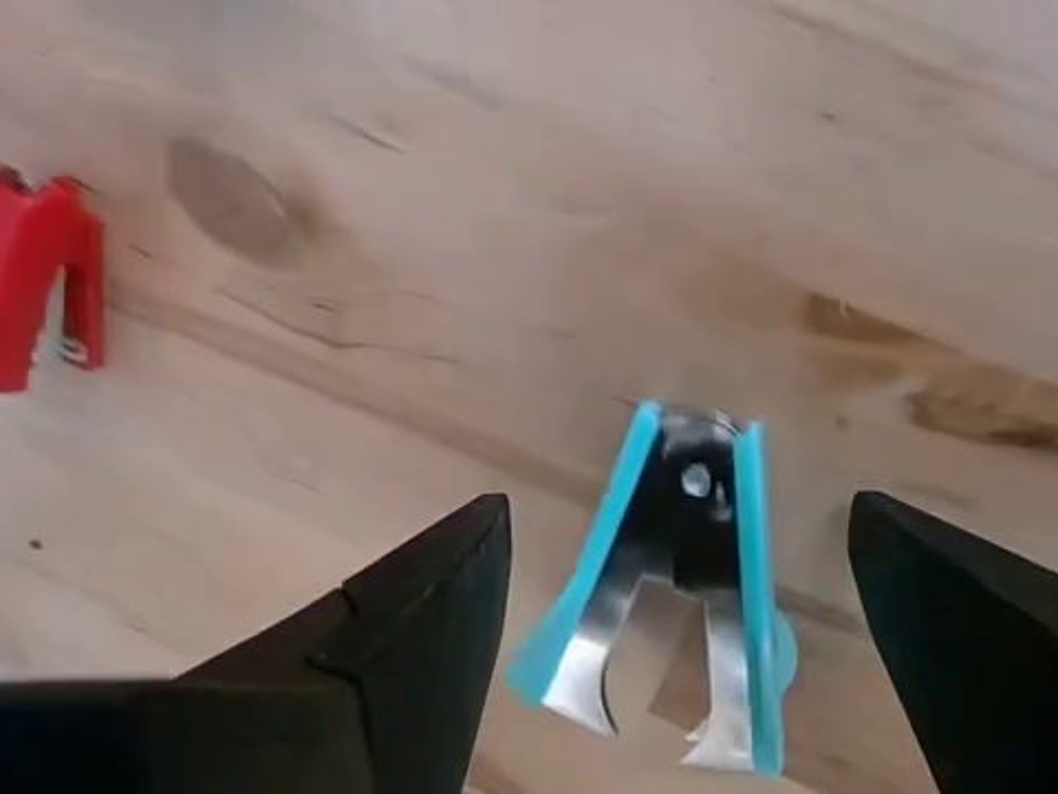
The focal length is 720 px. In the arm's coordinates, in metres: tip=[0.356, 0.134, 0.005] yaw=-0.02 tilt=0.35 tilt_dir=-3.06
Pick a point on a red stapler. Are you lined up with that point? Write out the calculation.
Red stapler: pixel (1, 270)
Going straight down, the gripper lands at: (707, 490)
Error right in the picture: about -0.123 m
Error up in the picture: about 0.032 m
Picture right, in the arm's axes = (cos(yaw), sin(yaw)) = (cos(-0.02), sin(-0.02)) = (1.000, -0.020)
Picture up, in the arm's axes = (-sin(yaw), cos(yaw)) = (0.020, 1.000)
Move = error right * picture right + error up * picture up = -0.123 * (1.000, -0.020) + 0.032 * (0.020, 1.000) = (-0.122, 0.034) m
New position = tip + move = (0.356, 0.134) + (-0.122, 0.034) = (0.234, 0.168) m
Distance to move = sqrt((-0.122)^2 + 0.034^2) = 0.127 m
Lined up (within 0.02 m)? 0.127 >= 0.02, so no
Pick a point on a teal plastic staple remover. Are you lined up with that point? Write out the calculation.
Teal plastic staple remover: pixel (682, 521)
Going straight down, the gripper lands at: (707, 490)
Error right in the picture: about -0.004 m
Error up in the picture: about -0.006 m
Picture right, in the arm's axes = (cos(yaw), sin(yaw)) = (cos(-0.02), sin(-0.02)) = (1.000, -0.020)
Picture up, in the arm's axes = (-sin(yaw), cos(yaw)) = (0.020, 1.000)
Move = error right * picture right + error up * picture up = -0.004 * (1.000, -0.020) + (-0.006) * (0.020, 1.000) = (-0.004, -0.006) m
New position = tip + move = (0.356, 0.134) + (-0.004, -0.006) = (0.352, 0.128) m
Distance to move = sqrt((-0.004)^2 + (-0.006)^2) = 0.007 m
Lined up (within 0.02 m)? 0.007 < 0.02, so yes
